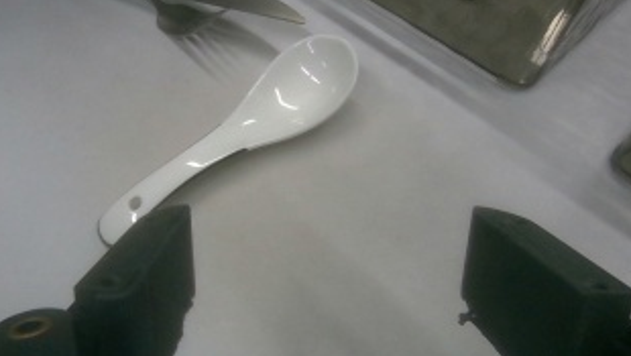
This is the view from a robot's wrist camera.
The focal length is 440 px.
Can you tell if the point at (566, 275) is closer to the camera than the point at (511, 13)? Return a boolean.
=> true
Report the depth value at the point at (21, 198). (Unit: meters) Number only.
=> 0.189
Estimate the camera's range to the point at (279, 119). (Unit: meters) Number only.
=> 0.197
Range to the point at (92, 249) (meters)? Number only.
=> 0.176
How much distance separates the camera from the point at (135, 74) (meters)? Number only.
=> 0.227
